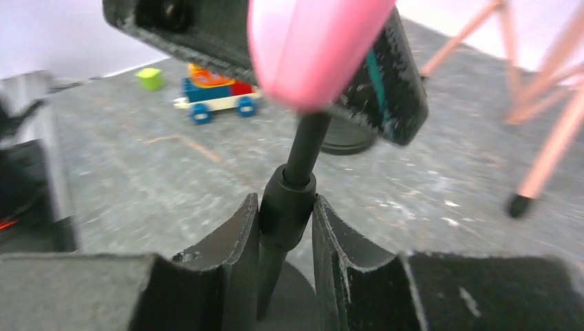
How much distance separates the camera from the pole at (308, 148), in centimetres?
11.1
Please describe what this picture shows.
A black gripper closes around a black pole with a black and pink object at its top, above a grey floor with a colorful wheeled toy, a small green object and pinkish legs in the background.
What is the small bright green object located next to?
It is next to a colorful wheeled toy on the grey floor.
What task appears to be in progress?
The gripper appears to be grasping or holding the black pole of a stand.
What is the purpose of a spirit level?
A spirit level is used to check whether a surface is horizontal or vertical.
